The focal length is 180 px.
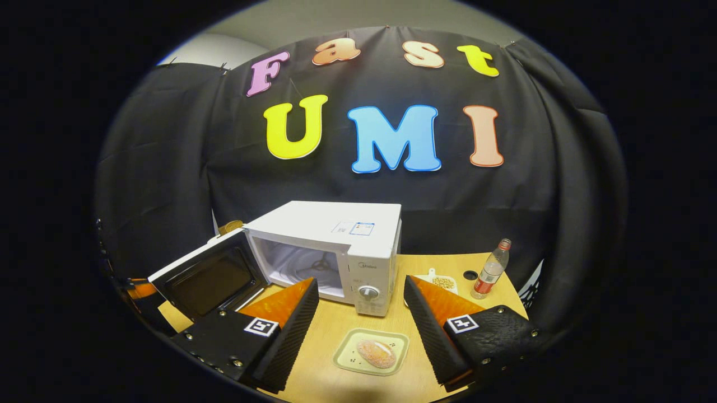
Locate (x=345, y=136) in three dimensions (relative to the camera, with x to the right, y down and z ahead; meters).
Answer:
(-0.047, -0.283, 0.602)

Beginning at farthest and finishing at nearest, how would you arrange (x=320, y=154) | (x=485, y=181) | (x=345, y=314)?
(x=320, y=154), (x=485, y=181), (x=345, y=314)

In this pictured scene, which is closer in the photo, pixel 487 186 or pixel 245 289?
pixel 245 289

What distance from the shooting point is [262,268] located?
45.7 cm

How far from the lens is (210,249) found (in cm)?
31.1

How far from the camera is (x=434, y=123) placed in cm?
52.5

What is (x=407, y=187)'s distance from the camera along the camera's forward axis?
0.599m

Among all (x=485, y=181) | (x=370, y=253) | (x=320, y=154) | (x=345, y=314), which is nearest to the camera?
(x=370, y=253)

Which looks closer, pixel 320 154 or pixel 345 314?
pixel 345 314

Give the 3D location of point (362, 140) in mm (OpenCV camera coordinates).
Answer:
(11, -263, 591)

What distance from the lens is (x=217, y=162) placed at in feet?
2.087

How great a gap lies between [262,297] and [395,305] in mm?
383

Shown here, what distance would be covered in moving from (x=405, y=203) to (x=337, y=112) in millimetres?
457

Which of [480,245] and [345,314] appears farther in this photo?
[480,245]

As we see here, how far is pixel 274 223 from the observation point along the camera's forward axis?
1.453 ft

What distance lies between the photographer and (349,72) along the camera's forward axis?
0.526 metres

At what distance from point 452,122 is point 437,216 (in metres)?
0.392

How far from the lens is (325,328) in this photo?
32.3cm

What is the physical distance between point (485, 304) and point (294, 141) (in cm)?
89.3

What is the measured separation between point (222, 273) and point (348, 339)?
361 millimetres

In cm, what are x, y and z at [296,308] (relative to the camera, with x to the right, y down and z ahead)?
(-4.0, 7.4, 9.1)

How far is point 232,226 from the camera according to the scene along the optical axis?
0.527 m

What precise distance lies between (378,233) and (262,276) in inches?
15.37
